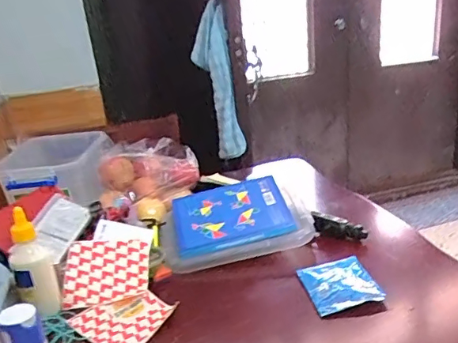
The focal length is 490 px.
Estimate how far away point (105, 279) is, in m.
0.828
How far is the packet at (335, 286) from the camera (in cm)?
82.0
